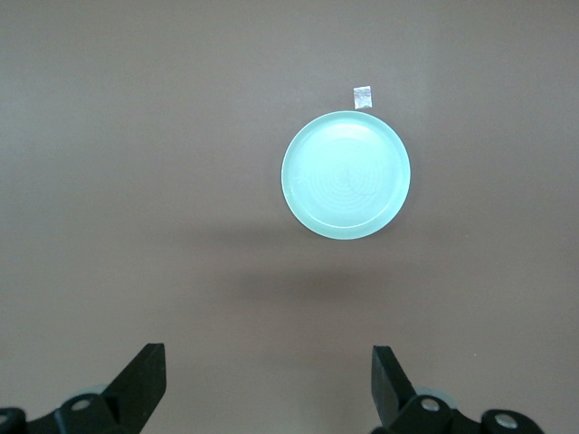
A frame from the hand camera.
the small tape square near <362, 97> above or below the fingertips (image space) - Above
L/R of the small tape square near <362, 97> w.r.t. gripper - Right
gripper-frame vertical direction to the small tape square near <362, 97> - Up
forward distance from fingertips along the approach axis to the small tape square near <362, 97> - 35 centimeters
